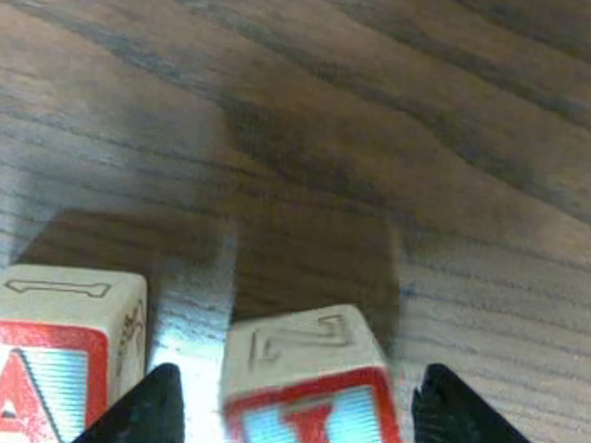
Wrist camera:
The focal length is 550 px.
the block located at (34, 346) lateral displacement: left: 4 cm
